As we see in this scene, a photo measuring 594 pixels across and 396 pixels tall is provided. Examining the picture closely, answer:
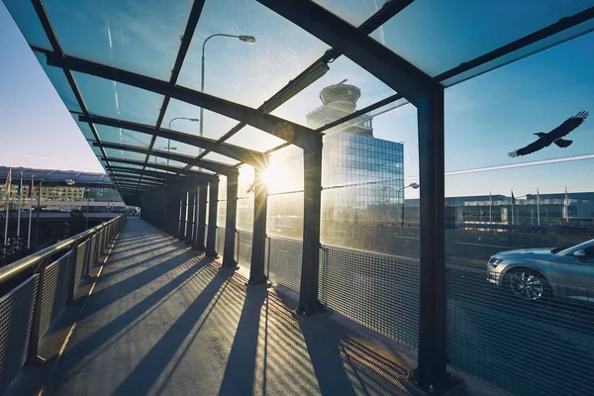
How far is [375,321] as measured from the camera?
3.83 meters

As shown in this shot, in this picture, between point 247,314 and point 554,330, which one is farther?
point 247,314

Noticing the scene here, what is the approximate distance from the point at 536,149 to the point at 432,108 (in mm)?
1465

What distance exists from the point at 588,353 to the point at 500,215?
5245mm

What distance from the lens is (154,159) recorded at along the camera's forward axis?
1080 centimetres

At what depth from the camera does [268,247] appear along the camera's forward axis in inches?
269

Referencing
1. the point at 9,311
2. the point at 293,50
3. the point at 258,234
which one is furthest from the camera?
the point at 258,234

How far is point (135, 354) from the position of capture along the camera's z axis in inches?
134

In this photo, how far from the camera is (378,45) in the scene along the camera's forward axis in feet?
8.96

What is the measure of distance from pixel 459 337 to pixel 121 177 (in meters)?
20.8

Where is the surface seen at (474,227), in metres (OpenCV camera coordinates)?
(4.24, 0.70, 6.80)

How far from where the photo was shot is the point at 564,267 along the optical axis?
5148mm

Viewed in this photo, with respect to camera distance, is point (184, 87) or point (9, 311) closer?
point (9, 311)

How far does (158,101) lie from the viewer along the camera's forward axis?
15.3 feet

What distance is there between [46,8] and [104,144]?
6.97m

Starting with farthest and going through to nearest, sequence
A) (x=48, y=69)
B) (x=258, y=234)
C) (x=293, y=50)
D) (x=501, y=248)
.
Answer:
(x=501, y=248)
(x=258, y=234)
(x=48, y=69)
(x=293, y=50)

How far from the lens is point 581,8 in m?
1.99

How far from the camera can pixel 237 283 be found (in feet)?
22.3

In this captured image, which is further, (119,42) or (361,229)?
(361,229)

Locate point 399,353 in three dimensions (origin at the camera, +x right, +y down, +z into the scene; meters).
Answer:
(1.29, 1.96, 3.58)

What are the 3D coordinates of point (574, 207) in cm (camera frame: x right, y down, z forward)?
(547, 19, 562)

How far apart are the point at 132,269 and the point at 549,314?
898 centimetres

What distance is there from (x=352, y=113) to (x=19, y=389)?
468 centimetres
